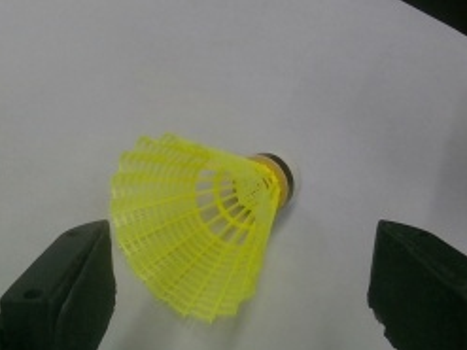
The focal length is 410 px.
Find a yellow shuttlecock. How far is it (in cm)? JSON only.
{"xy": [197, 199], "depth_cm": 17.0}
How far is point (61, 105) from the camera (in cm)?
19.7
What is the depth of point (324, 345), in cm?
16.6
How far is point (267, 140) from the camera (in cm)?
21.9
